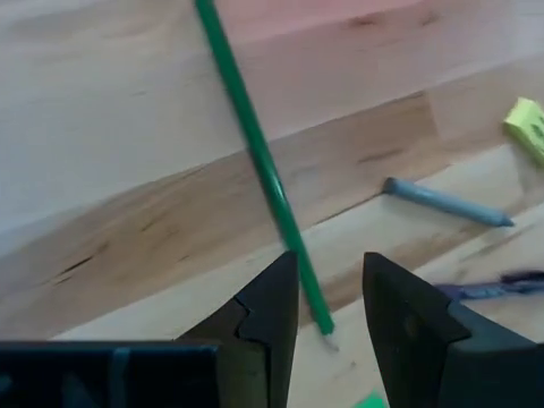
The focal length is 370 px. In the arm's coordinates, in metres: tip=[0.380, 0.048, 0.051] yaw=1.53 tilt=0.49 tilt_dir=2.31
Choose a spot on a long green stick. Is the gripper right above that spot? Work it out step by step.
Long green stick: pixel (226, 61)
Spot straight below the gripper: (275, 247)
Gap right in the image ≈ -0.023 m
Gap up in the image ≈ 0.081 m
Image right, in the arm's axes = (cos(yaw), sin(yaw)) = (cos(1.53), sin(1.53)) = (0.041, 0.999)
Image up, in the arm's axes = (-sin(yaw), cos(yaw)) = (-0.999, 0.041)
Move = gap right × image right + gap up × image up = -0.023 × (0.041, 0.999) + 0.081 × (-0.999, 0.041) = (-0.082, -0.020) m
Goal = tip + move = (0.380, 0.048) + (-0.082, -0.020) = (0.298, 0.028) m
Length of the move = √((-0.082)² + (-0.020)²) = 0.084 m
Lined up (within 0.02 m)? 0.084 ≥ 0.02, so no
